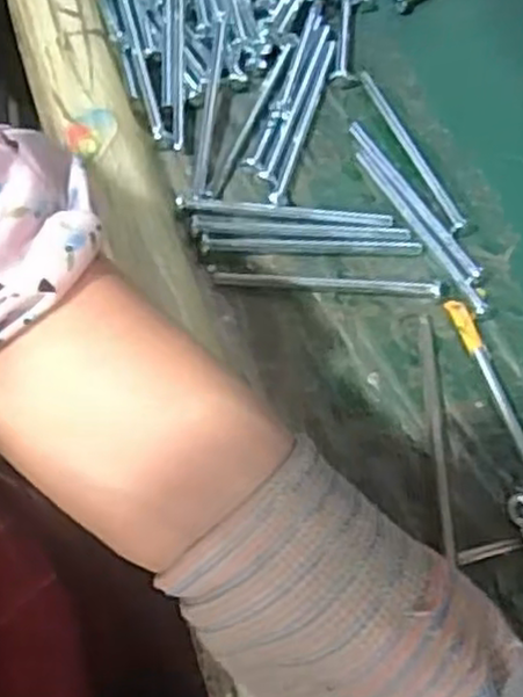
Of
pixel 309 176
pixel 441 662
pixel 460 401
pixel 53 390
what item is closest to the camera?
pixel 441 662

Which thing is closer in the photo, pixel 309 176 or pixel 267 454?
pixel 267 454

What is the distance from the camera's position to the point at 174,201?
1.326 ft

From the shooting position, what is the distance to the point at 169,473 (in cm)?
23.1

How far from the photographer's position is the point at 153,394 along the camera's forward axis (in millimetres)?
234

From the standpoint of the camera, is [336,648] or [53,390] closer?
[336,648]

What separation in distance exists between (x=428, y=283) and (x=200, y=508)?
0.197 meters

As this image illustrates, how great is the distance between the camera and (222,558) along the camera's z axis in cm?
22.8

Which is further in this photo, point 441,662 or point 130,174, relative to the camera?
point 130,174

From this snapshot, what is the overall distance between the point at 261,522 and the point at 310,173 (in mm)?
235

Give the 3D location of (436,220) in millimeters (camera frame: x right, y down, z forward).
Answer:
(81, -59, 400)

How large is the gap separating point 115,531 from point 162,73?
0.272 meters

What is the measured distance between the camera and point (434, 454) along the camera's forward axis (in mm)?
361

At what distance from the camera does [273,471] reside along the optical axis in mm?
225

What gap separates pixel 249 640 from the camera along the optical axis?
234 millimetres

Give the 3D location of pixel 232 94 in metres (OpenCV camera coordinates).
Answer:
(-0.015, -0.128, 0.430)

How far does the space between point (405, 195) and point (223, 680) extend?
0.230 m

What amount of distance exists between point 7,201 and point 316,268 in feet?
0.602

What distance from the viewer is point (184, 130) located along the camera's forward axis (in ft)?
1.389

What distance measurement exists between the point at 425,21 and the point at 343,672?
349 mm

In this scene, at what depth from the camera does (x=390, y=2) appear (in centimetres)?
45.0

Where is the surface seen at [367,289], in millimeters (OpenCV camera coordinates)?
(47, -27, 389)

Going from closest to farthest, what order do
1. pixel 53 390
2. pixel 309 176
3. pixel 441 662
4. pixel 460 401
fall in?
1. pixel 441 662
2. pixel 53 390
3. pixel 460 401
4. pixel 309 176
